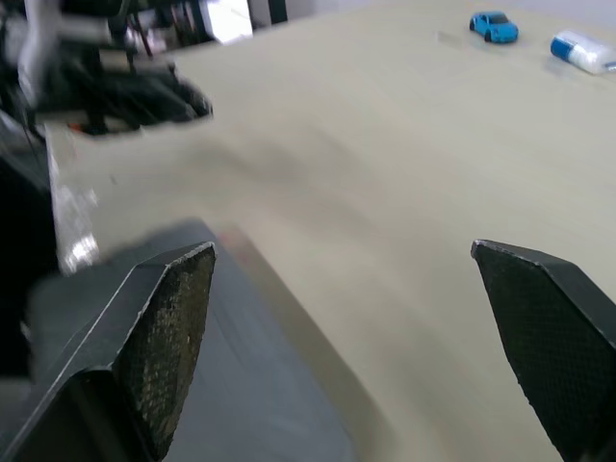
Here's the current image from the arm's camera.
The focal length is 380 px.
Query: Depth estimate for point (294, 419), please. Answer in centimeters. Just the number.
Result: 18.5
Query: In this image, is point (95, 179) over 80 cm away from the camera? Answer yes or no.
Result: no
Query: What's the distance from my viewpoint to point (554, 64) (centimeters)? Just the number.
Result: 50.0
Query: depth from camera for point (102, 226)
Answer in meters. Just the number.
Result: 0.334
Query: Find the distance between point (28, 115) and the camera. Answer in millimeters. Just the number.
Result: 252
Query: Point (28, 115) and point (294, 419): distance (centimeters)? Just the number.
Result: 25.7
